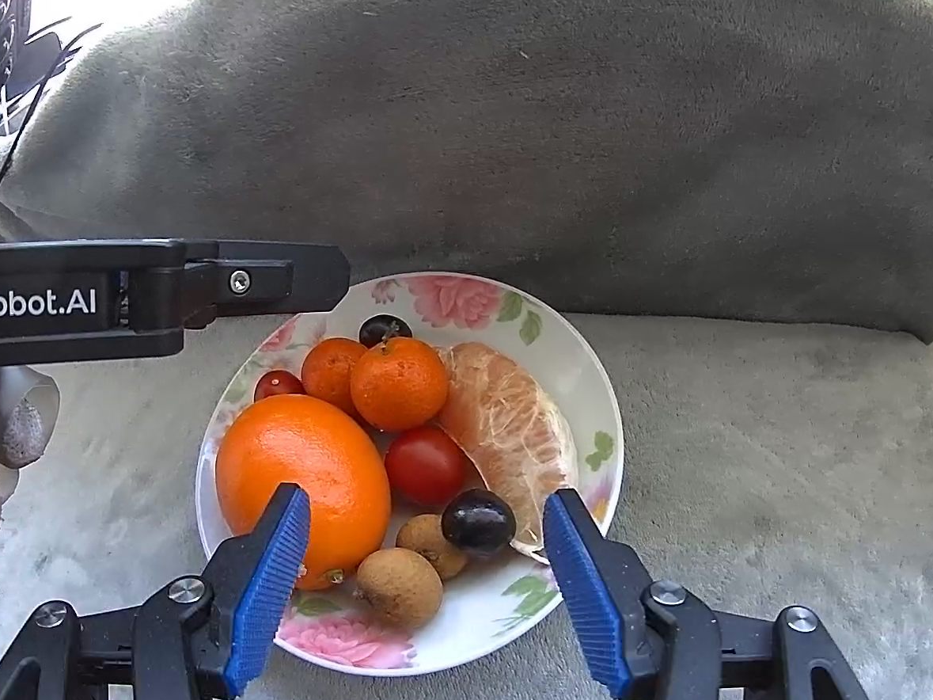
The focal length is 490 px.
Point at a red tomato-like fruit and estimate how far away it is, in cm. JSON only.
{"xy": [426, 466], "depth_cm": 18.0}
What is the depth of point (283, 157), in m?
0.19
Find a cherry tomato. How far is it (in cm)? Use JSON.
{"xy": [276, 377], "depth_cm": 21.0}
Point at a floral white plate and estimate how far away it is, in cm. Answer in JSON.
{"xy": [509, 595], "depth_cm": 15.1}
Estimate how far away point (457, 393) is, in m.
0.19
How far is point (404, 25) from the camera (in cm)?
13.7
